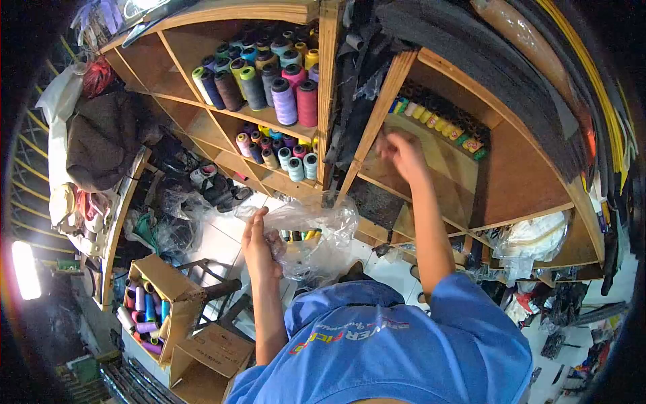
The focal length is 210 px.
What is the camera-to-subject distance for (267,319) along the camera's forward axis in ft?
1.030

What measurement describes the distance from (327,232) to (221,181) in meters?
1.126

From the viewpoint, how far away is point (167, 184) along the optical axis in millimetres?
1087

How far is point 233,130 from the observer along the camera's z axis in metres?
0.638

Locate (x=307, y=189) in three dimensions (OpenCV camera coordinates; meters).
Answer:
(-0.099, -0.088, 0.994)

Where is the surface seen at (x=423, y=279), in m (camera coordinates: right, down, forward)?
(0.192, 0.144, 0.364)

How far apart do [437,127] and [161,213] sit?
5.205ft

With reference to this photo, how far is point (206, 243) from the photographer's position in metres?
1.439

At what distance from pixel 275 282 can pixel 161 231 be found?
1270 millimetres

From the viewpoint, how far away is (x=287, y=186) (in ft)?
3.444

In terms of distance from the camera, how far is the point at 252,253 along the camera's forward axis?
0.317 meters

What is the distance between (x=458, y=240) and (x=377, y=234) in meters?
0.459

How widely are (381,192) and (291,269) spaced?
0.402m

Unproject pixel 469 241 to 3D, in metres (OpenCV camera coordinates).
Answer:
(0.506, 0.121, 0.606)

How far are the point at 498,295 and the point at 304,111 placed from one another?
1279 mm

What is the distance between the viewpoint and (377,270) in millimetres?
1289

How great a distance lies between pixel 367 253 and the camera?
1363 millimetres

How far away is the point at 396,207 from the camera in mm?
711
